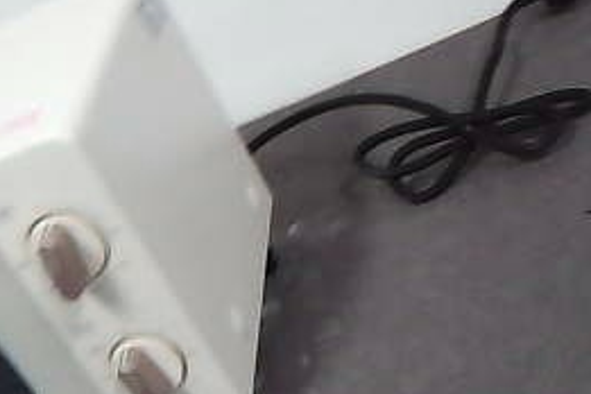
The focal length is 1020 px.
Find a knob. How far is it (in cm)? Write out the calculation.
Position in the image: (73, 250)
Opposite edges: (38, 221), (94, 277)
Apparent size = sqrt((94 - 38)^2 + (277 - 221)^2) = 79 px
Actual size: about 3.6 cm
Distance = focal length * actual size / apparent size = 1020 * 3.6 / 79 = 46.5 cm
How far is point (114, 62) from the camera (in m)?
0.481
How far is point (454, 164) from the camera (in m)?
0.628
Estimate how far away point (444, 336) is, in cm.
52.3
